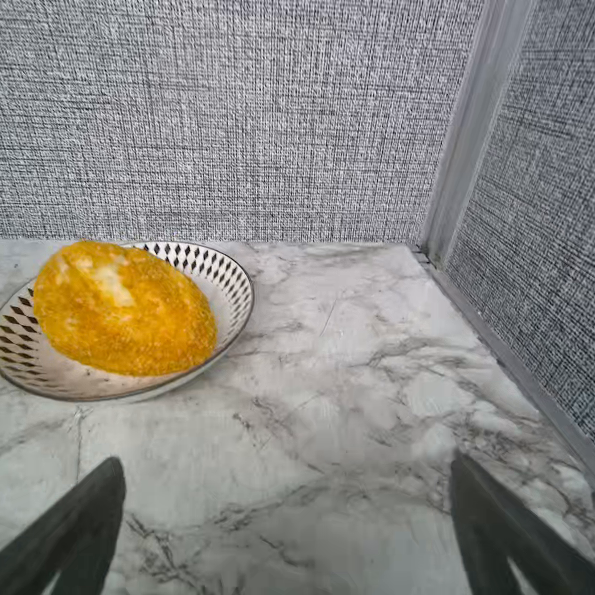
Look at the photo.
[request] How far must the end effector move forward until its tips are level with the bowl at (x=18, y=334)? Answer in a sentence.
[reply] Along the gripper's pointing direction, the bowl at (x=18, y=334) lies ahead of the fingertips by 0.158 metres.
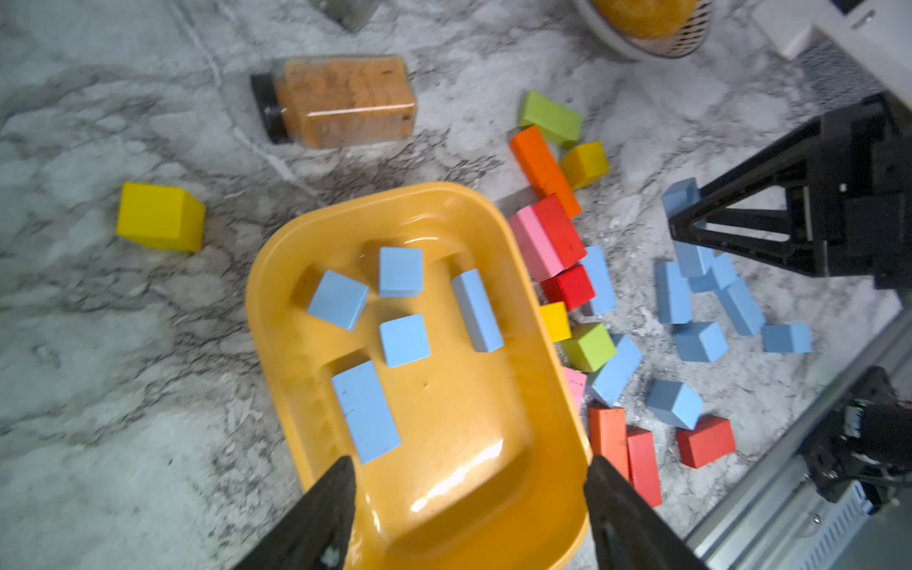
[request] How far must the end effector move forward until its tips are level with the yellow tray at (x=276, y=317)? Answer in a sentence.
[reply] Along the gripper's pointing direction, the yellow tray at (x=276, y=317) lies ahead of the fingertips by 0.099 metres.
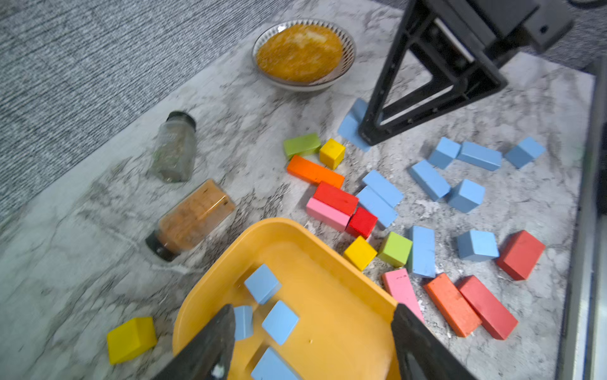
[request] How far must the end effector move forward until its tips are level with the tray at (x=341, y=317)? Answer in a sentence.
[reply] Along the gripper's pointing direction, the tray at (x=341, y=317) lies ahead of the fingertips by 0.100 metres.
